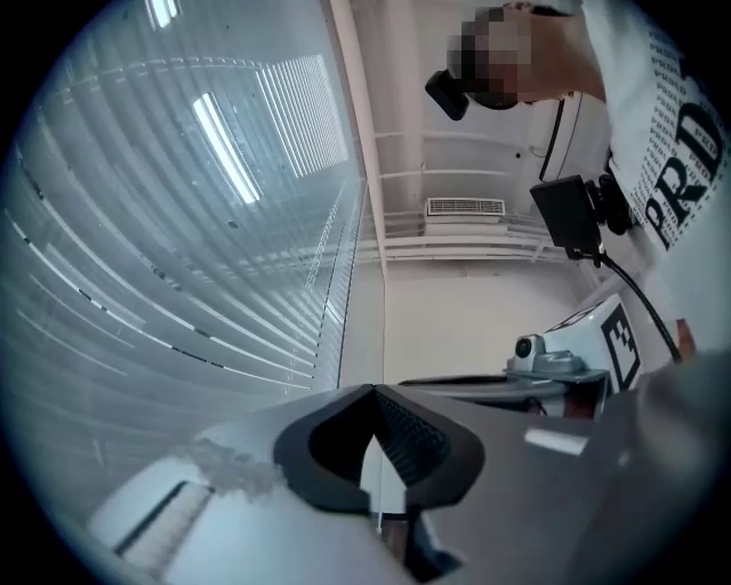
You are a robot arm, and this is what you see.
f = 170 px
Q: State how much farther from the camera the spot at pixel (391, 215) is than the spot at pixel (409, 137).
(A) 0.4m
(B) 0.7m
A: B
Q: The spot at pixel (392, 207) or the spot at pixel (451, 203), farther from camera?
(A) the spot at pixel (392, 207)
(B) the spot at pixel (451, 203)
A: A
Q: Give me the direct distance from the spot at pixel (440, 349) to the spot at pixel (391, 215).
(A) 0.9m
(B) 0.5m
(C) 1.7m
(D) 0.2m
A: C
